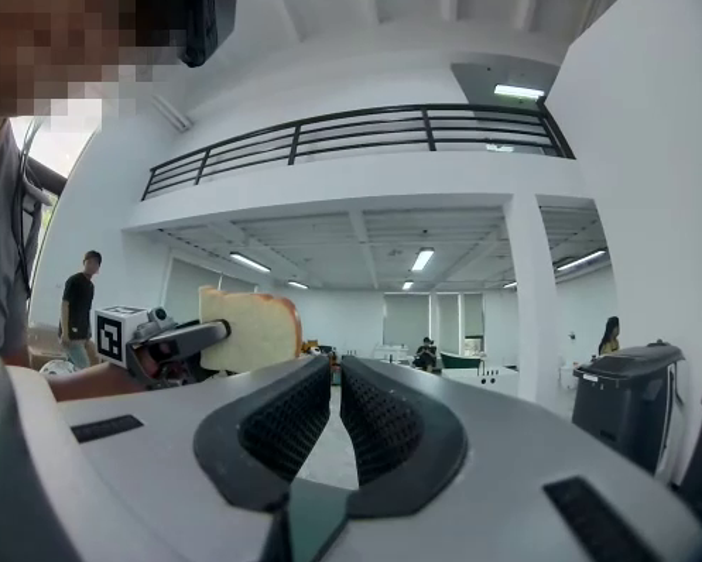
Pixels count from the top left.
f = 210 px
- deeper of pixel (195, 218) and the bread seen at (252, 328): pixel (195, 218)
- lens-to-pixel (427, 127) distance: 6.1 ft
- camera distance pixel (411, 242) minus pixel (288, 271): -6.8 ft
